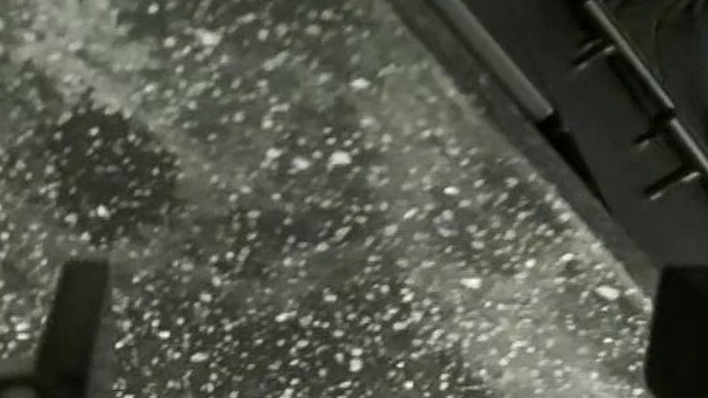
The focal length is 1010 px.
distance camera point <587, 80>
0.597 m.
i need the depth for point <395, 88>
0.216 m.
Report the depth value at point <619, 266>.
0.249 m.
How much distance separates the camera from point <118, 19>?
0.200 m.
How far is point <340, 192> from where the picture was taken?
0.230 m.
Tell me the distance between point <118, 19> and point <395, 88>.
0.060 m.
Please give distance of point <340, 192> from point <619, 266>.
0.069 m.
